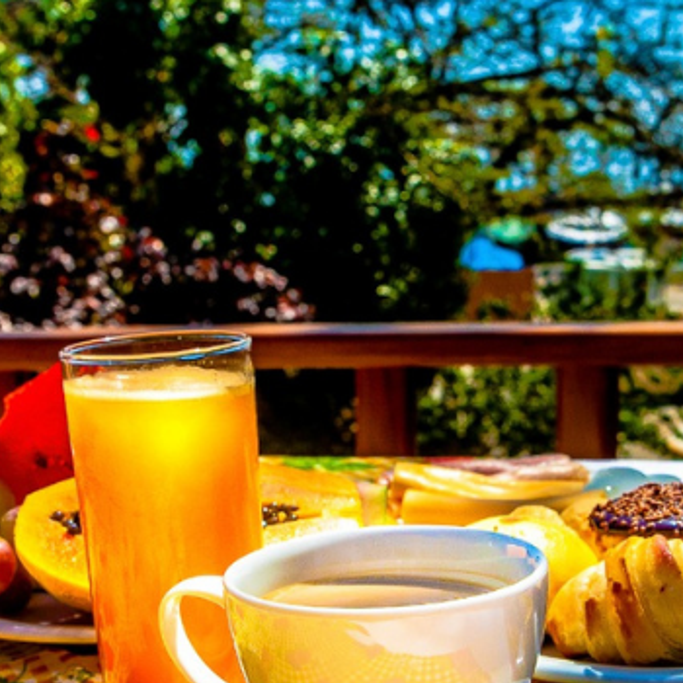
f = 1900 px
Question: The glass of orange juice and the white coffee cup: which is further from the camera?
Answer: the glass of orange juice

